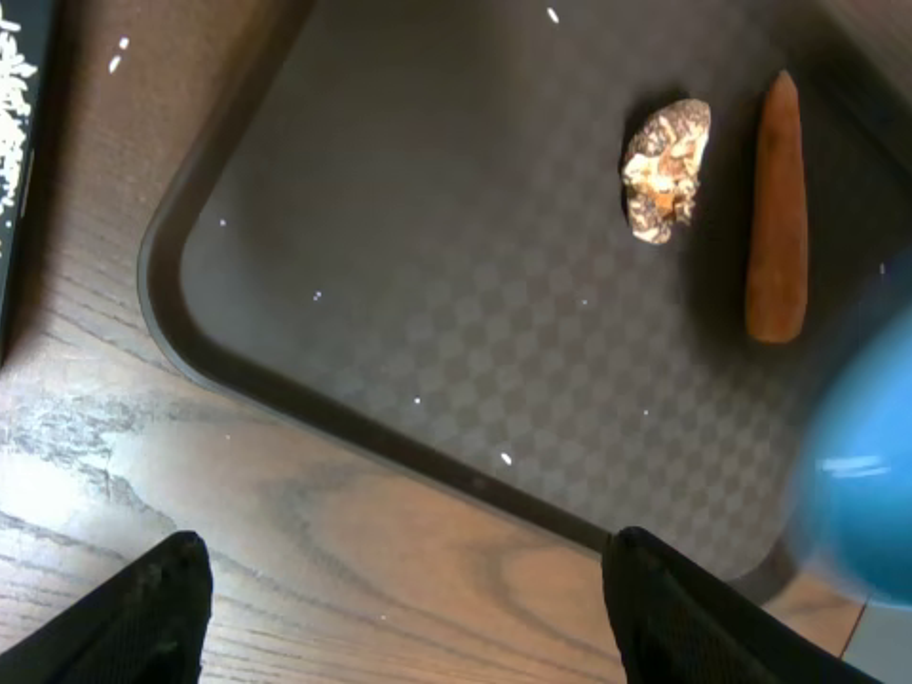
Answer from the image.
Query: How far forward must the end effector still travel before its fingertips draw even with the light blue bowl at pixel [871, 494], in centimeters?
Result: Approximately 14.3cm.
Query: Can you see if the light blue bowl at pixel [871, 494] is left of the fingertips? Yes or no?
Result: No.
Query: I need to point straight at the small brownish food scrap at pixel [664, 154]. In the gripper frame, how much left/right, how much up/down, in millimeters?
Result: Move the gripper 116mm to the right and 26mm up.
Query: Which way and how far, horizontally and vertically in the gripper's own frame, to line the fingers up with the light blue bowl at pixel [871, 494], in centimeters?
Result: Aligning the claw with the light blue bowl at pixel [871, 494] in gripper coordinates takes 20.5cm to the right and 10.7cm down.
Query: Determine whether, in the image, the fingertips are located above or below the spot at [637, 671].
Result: The fingertips appear above the spot at [637, 671] in the image.
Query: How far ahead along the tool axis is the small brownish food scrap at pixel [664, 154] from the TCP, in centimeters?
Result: Something like 21.9cm.
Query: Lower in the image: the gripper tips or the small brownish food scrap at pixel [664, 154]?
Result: The gripper tips are lower in the image.
